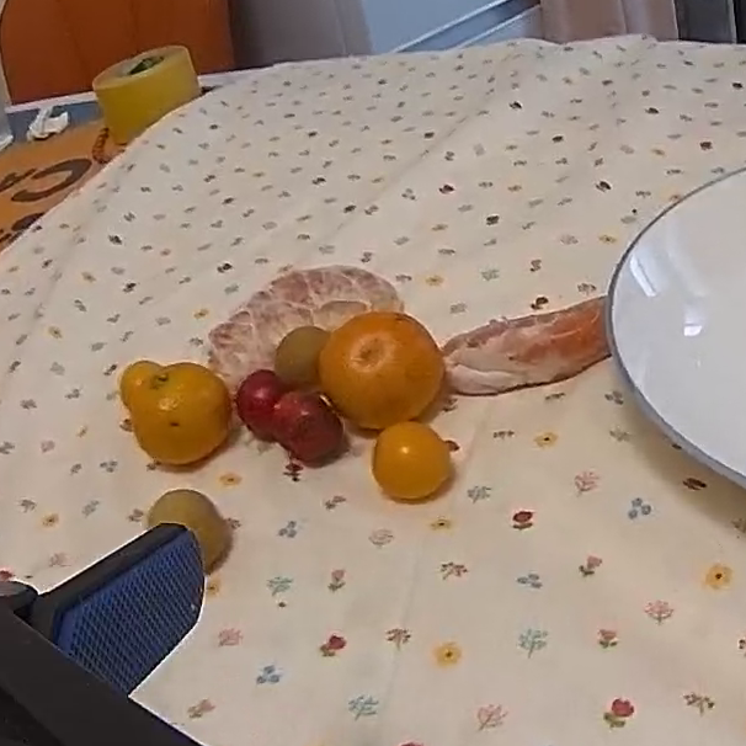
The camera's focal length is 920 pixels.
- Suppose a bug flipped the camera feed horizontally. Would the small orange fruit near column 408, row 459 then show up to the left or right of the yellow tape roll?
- left
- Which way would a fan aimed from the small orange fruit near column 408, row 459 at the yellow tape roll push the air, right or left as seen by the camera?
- left
